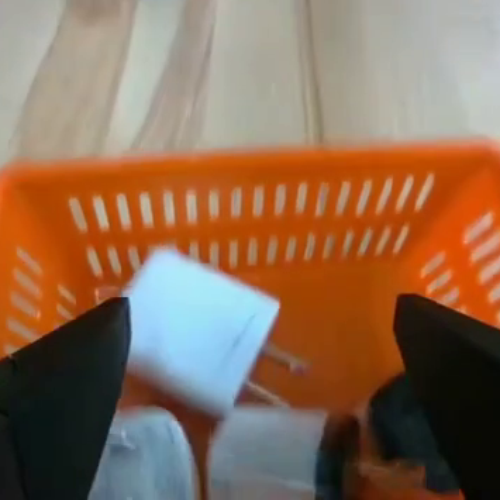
1. With the white charger at (x=196, y=331) held still, would the gripper need to move right to line up with it?
A) Yes
B) No
B
2. Would the orange slotted plastic basket at (x=275, y=261) be close enough for the gripper if its fingertips can move just 5 centimeters?
A) No
B) Yes
A
3. I need the image direction: is the white charger at (x=196, y=331) up or down from the orange tray at (x=262, y=224) in this shot?
A) up
B) down
B
